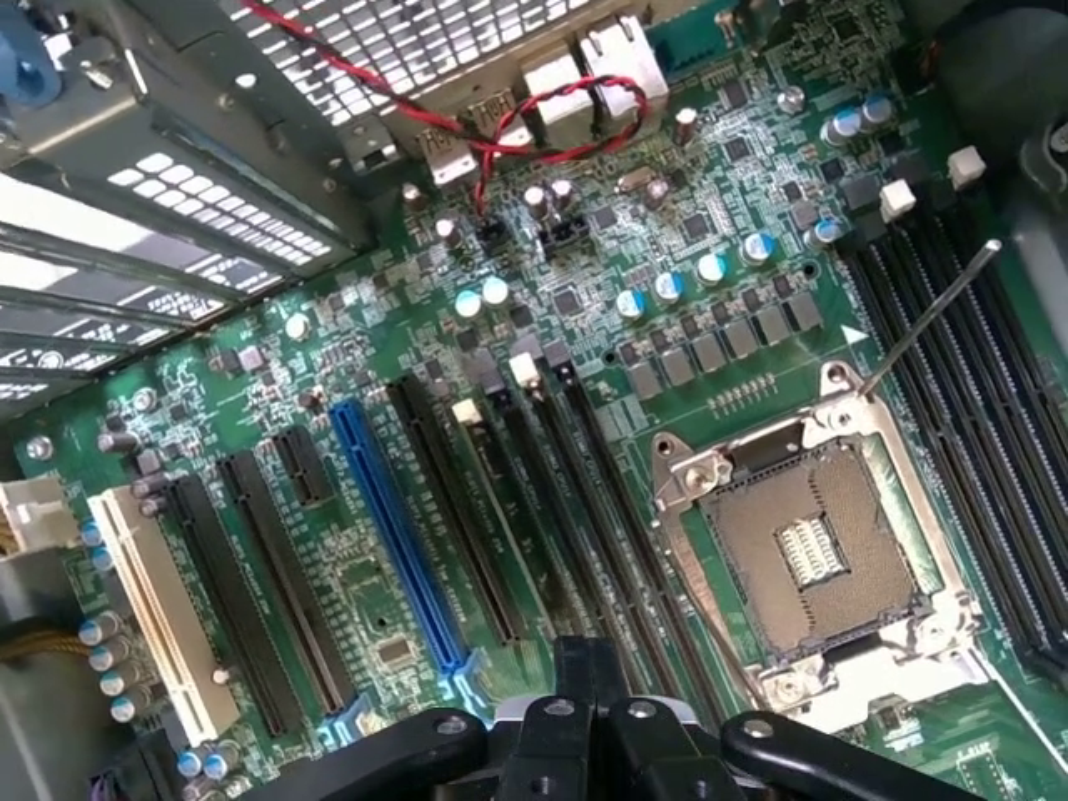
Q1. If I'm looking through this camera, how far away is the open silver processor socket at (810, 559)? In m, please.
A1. 0.203

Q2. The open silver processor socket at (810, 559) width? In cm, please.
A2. 7.8

